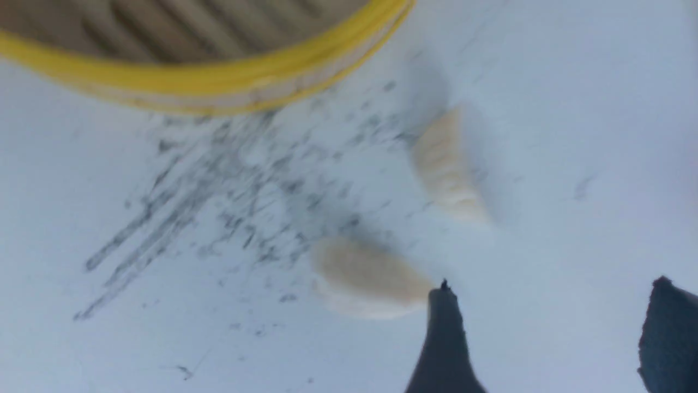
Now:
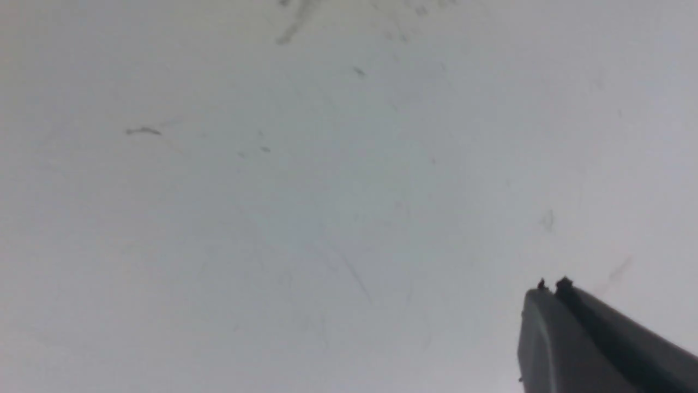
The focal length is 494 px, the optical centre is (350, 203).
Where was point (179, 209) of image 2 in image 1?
out of view
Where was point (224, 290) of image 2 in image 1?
out of view
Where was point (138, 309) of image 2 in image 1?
out of view
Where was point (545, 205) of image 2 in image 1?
out of view
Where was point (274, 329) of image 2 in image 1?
out of view
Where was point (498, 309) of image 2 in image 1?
out of view
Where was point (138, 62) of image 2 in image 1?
out of view
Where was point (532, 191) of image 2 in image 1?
out of view
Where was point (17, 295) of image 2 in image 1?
out of view
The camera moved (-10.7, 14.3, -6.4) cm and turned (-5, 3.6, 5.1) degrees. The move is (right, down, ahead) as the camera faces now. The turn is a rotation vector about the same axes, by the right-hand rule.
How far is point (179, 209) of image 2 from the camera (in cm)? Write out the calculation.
In image 1: out of view, so can't triangulate
Depth ≈ 28.4 cm
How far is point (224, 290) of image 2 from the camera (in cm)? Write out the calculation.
In image 1: out of view, so can't triangulate
Depth ≈ 29.0 cm
